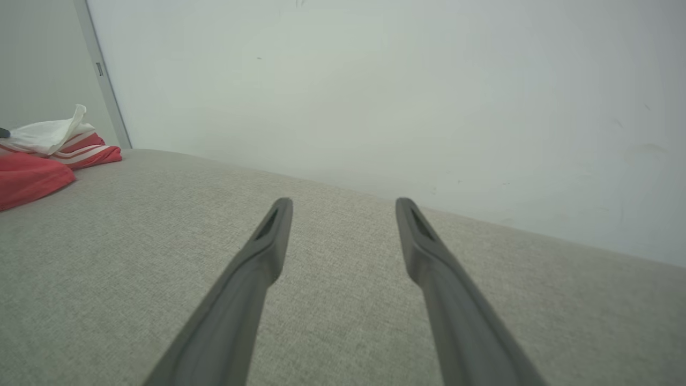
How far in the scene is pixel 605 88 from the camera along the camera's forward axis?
0.323 m

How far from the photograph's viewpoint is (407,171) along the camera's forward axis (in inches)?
19.20

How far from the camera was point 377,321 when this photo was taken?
0.517ft

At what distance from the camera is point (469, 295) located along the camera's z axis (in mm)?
65

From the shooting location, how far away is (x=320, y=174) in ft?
1.891

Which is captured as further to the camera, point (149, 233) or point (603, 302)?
point (149, 233)

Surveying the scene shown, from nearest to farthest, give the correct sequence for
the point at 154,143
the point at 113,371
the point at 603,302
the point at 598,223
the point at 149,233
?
1. the point at 113,371
2. the point at 603,302
3. the point at 149,233
4. the point at 598,223
5. the point at 154,143

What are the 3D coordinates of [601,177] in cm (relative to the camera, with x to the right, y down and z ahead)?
(37.7, -1.7, 36.2)

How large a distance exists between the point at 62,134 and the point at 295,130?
36.9 cm

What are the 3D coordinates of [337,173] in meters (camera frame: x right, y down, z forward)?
(-0.008, -0.033, 0.557)

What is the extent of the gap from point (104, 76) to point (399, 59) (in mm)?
898

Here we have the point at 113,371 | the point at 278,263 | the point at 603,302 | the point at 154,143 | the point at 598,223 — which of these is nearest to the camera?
the point at 278,263

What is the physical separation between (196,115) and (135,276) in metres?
0.599

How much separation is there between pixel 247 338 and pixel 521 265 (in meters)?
0.223

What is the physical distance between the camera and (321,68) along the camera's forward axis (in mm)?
483

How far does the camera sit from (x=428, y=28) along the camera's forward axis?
386mm

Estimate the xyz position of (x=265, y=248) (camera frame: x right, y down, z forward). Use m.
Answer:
(-0.024, 0.019, 0.083)

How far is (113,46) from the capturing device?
28.44 inches

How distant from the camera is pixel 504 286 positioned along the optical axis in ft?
0.604

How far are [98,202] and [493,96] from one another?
53.5 cm

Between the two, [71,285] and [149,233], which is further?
[149,233]

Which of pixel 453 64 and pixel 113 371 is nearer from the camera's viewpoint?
pixel 113 371

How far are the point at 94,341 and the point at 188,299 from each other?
52 millimetres
